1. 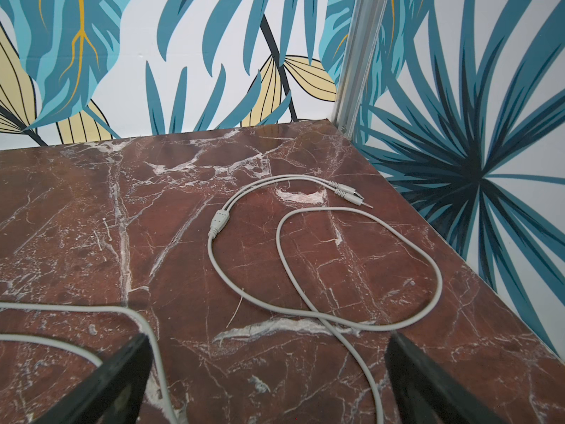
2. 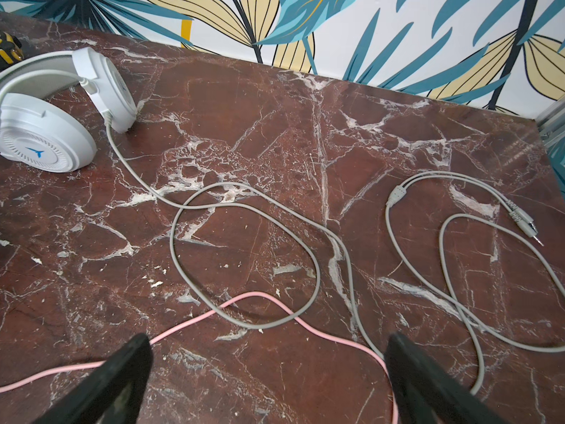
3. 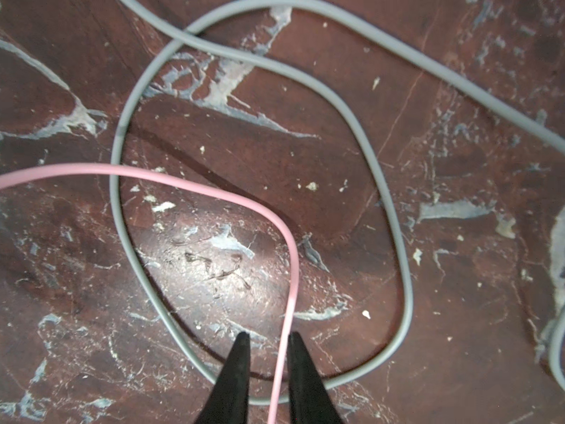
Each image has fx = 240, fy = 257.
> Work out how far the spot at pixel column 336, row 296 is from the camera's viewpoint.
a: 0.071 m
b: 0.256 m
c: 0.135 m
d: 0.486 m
c: 0.135 m
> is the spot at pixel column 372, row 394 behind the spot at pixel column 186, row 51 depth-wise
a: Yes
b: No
a: Yes
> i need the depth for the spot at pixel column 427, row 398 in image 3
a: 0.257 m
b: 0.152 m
b: 0.152 m
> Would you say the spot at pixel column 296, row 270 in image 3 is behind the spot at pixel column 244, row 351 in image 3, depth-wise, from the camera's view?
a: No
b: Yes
b: Yes
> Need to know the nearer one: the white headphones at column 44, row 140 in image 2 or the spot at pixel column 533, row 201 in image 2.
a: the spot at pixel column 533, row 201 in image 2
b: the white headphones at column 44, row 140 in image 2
b: the white headphones at column 44, row 140 in image 2
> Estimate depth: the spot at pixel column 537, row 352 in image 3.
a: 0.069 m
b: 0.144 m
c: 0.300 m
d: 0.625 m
b: 0.144 m
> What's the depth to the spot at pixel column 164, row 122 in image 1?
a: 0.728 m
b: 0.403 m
b: 0.403 m
